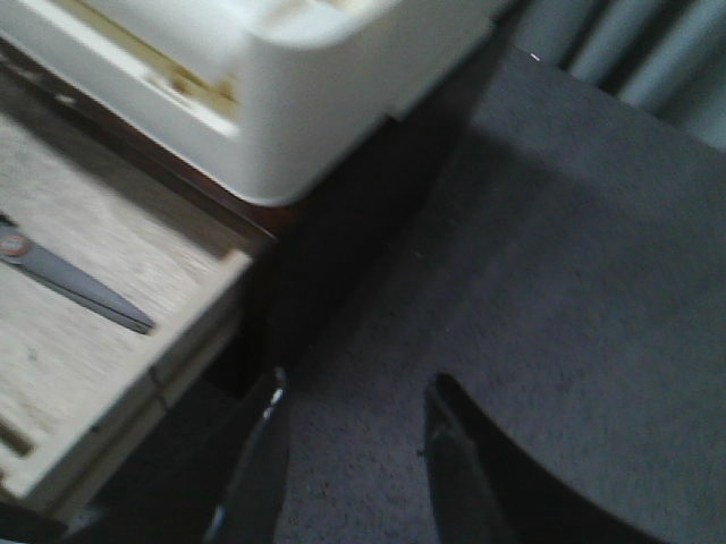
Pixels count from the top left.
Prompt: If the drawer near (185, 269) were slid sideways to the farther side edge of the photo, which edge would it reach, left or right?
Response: right

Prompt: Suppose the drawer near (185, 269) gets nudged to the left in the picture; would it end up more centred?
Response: no

